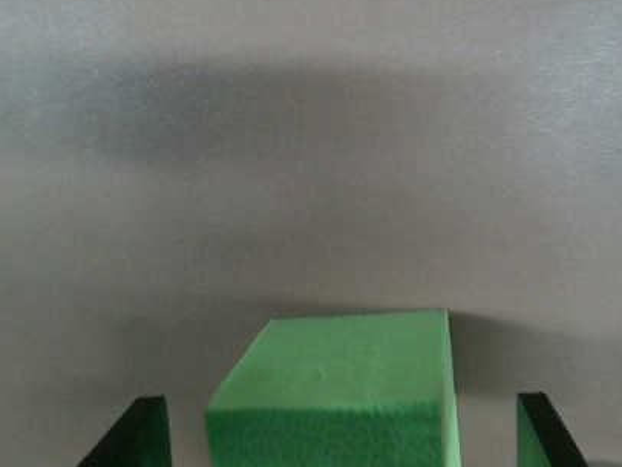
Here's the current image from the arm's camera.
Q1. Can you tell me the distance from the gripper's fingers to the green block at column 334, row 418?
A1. 0.027 metres, roughly.

